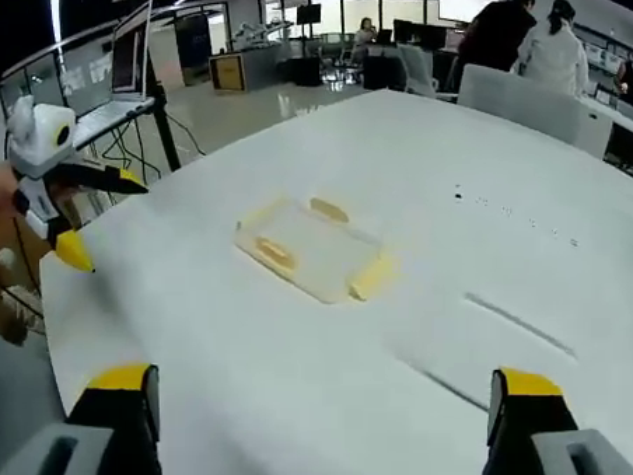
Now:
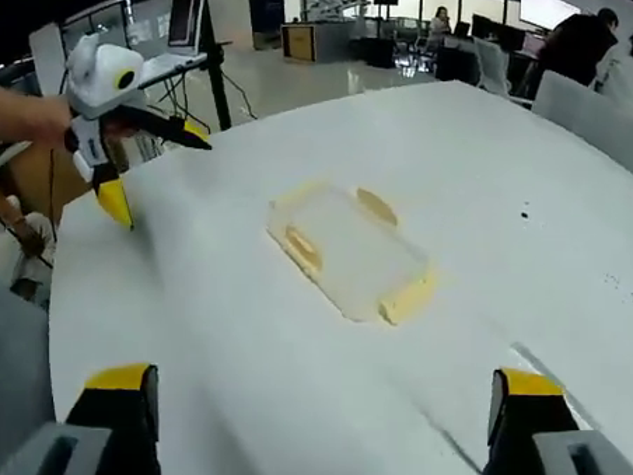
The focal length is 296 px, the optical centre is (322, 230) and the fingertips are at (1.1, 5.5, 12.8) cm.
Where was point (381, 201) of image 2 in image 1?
[331, 205]
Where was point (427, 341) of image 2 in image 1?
[394, 306]
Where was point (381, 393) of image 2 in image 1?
[365, 353]
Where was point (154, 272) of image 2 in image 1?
[137, 305]
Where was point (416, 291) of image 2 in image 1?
[376, 270]
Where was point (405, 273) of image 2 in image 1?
[364, 258]
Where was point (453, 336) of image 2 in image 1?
[415, 299]
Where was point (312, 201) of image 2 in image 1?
[275, 215]
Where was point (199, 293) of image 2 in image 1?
[186, 312]
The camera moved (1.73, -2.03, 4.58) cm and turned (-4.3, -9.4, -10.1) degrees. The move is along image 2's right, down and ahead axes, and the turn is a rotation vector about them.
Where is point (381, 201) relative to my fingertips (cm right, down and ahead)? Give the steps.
Same point in image 1: (331, 205)
Lens distortion: small
Without the rotation = (331, 205) rotated by (4.3, 9.4, 10.1) degrees = (387, 188)
Shift in y = 188 - 201 = -13 px
Pixels from centre = 188 - 230 = -42 px
Depth = (focal length * move down - pixels from centre * move ahead) / shift = (296 * (-2.03) - (-42) * 4.58) / (-13) = (-600.88 - (-192.36)) / (-13) = -408.52 / (-13) = 31.4 cm
Right of the camera: about 6.4 cm
Down from the camera: about -3.2 cm
From the fingertips = (right, down, depth) - fingertips = (6.4, -3.2, 31.4) - (1.1, 5.5, 12.8) = (5.3, -8.7, 18.6) cm
If I closed now, would that point be between the fingertips? no
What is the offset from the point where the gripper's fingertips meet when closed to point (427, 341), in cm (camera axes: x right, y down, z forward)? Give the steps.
Same point in image 1: (394, 306)
Lens distortion: too large to triangulate
Estimated depth: about 22.2 cm
Right of the camera: about 8.8 cm
Down from the camera: about 9.2 cm
From the fingertips = (right, down, depth) - fingertips = (8.8, 9.2, 22.2) - (1.1, 5.5, 12.8) = (7.7, 3.7, 9.4) cm
If I closed now, would that point be between the fingertips? no
